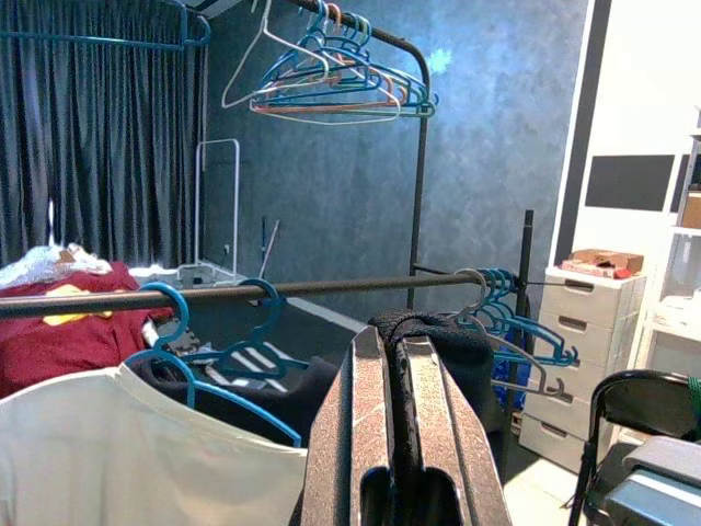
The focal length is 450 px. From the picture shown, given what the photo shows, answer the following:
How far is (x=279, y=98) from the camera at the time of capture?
74.0 cm

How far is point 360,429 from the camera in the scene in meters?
0.072

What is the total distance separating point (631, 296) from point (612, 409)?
62.8cm

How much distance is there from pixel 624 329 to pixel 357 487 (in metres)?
1.611

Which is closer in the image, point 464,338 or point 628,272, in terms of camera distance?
point 464,338

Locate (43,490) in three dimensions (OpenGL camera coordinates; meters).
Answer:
(-0.259, -0.190, -0.369)

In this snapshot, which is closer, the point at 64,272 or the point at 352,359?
the point at 352,359

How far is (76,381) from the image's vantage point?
1.222ft

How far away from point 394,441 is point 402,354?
2.0cm

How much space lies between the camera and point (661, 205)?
1433 millimetres

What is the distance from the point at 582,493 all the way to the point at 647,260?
0.886 meters

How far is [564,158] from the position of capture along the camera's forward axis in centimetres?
168.9

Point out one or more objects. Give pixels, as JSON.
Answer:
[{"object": "clothes rail", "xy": [220, 292]}]

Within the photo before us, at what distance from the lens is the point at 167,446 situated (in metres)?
0.361

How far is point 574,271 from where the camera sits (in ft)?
4.820

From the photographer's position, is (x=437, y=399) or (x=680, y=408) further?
(x=680, y=408)

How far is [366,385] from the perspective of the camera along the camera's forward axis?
81 millimetres

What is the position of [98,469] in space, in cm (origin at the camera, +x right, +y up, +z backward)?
(-21.8, -17.6, -37.6)
